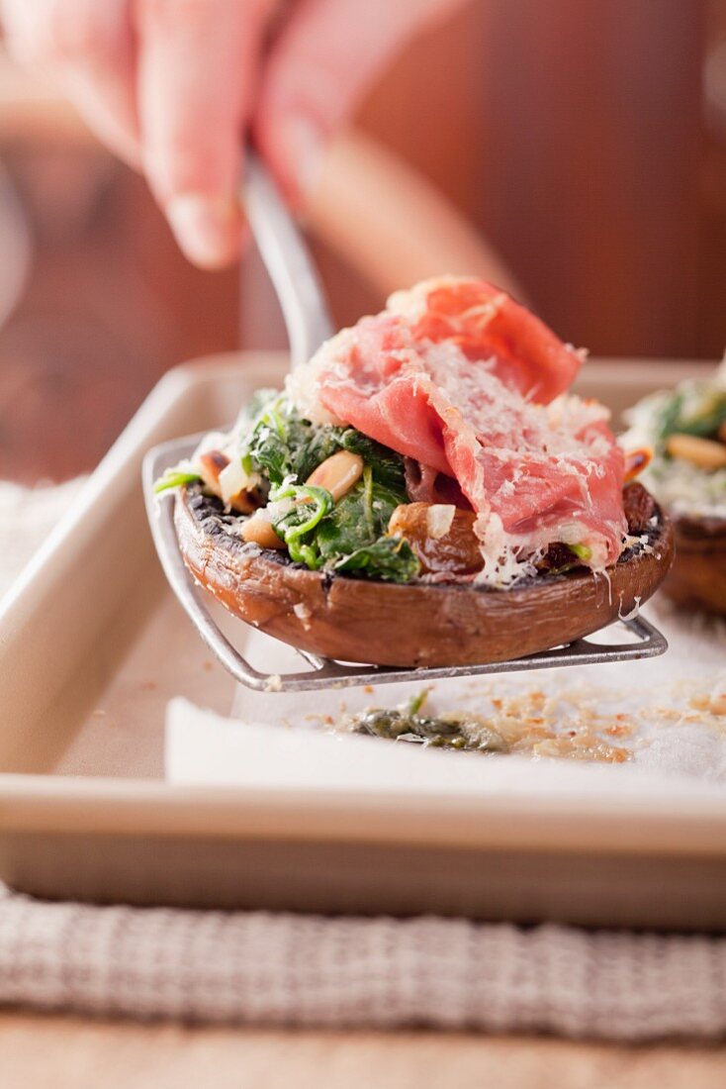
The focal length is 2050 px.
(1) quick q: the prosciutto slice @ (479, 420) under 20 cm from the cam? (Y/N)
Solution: N
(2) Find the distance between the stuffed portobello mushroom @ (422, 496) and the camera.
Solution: 34.5 cm
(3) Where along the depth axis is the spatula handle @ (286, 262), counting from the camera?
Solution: 45.8 cm
